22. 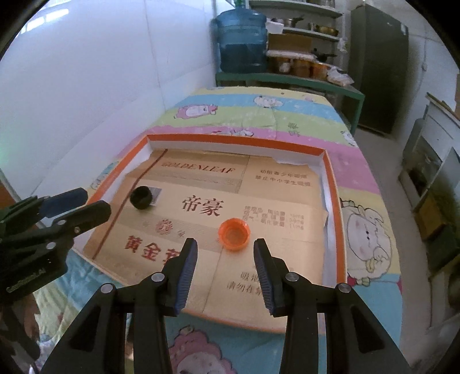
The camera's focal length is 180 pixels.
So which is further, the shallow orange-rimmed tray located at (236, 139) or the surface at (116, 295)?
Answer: The shallow orange-rimmed tray located at (236, 139).
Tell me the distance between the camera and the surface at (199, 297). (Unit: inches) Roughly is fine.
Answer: About 6 inches.
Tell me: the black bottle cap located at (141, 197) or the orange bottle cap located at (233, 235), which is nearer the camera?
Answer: The orange bottle cap.
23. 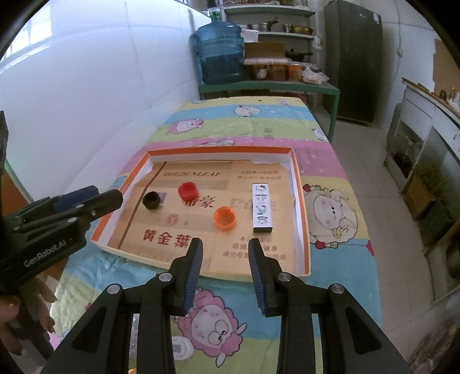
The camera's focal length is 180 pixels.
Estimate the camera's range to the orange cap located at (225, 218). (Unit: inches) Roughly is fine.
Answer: About 10 inches.
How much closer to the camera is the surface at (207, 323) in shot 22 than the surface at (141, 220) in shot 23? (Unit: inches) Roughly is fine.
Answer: 5 inches.
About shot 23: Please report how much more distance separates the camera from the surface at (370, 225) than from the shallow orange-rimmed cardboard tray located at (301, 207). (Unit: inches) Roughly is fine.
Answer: About 20 inches.
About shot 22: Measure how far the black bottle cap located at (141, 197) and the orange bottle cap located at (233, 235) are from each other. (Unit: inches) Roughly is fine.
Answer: About 5 inches.
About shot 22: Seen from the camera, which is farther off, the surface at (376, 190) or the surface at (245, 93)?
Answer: The surface at (245, 93).
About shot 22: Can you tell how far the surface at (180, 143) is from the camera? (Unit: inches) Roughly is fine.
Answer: About 11 inches.
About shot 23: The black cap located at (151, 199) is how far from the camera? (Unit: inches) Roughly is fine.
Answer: About 11 inches.
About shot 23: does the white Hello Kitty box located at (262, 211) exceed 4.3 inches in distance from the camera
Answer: Yes.
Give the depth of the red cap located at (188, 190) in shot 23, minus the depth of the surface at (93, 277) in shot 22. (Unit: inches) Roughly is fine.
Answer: 5 inches.
